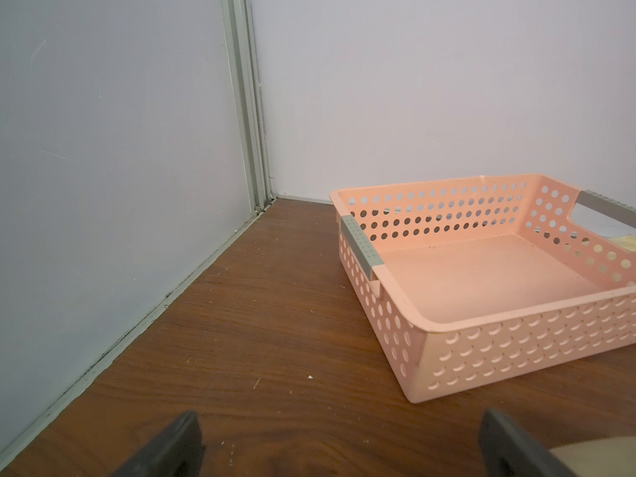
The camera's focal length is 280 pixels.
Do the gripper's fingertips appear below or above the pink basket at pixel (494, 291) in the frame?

below

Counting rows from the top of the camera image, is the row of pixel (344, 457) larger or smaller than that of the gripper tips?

larger

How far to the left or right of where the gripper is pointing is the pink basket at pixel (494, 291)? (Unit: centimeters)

right 17.3 cm

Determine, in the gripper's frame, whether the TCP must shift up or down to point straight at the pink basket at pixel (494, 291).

down

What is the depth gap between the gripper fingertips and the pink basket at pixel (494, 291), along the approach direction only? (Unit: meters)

0.199 m

